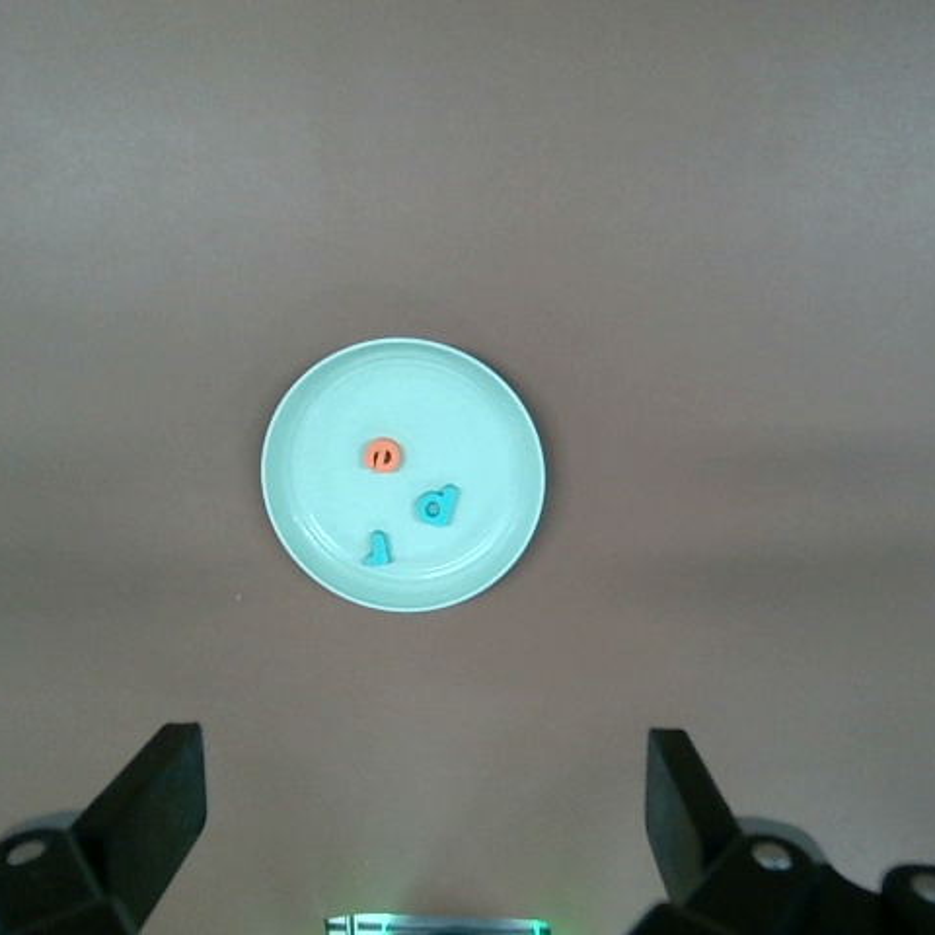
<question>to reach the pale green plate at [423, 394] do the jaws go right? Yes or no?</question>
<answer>no</answer>
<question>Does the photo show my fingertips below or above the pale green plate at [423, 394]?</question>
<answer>below</answer>
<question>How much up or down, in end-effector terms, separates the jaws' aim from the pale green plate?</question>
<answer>up: 7.0cm</answer>
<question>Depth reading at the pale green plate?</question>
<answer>53.2cm</answer>
